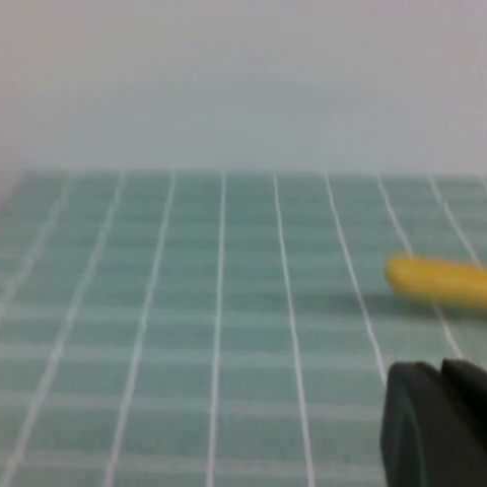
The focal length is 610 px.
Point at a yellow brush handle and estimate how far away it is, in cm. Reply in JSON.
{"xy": [418, 278], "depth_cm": 36.3}
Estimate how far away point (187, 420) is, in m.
0.336
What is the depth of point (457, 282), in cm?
38.8
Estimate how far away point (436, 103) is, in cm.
55.6
